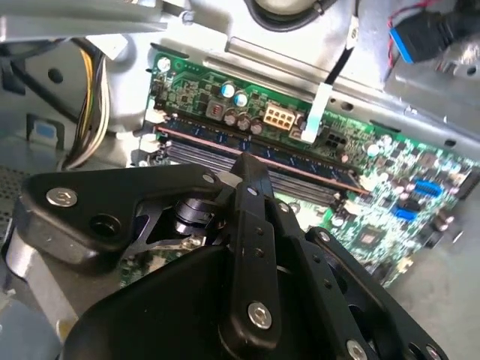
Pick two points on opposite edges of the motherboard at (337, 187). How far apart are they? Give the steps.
Actual size: about 24.4 cm
Edge pixels: (145, 116), (460, 233)
Size in the image = sqrt((460 - 145)^2 + (233 - 116)^2) = 336 px
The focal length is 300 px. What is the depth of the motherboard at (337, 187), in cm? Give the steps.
Depth = focal length * actual size / size in the image = 300 * 24.4 / 336 = 21.8 cm
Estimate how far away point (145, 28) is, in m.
0.138
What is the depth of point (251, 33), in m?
0.190
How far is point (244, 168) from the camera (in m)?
0.147
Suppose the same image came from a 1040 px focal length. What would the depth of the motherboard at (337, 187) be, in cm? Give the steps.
Depth = focal length * actual size / size in the image = 1040 * 24.4 / 336 = 75.5 cm
